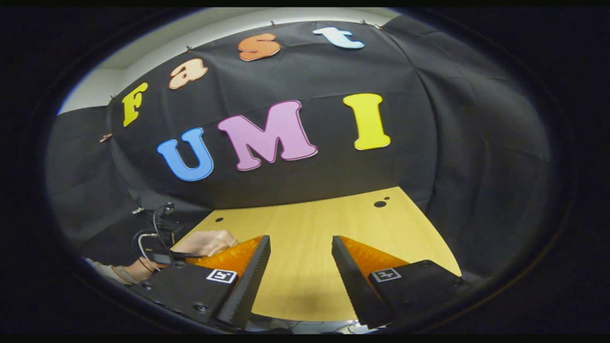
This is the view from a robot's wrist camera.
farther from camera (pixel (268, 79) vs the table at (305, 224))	The table at (305, 224).
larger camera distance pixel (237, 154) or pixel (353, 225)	Pixel (237, 154).
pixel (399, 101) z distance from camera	0.568 m.
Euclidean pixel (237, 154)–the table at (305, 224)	0.478 m.
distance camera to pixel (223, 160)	0.716 m.
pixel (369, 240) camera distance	0.493 m.
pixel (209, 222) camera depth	0.811 m.
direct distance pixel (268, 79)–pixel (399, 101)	0.585 m.
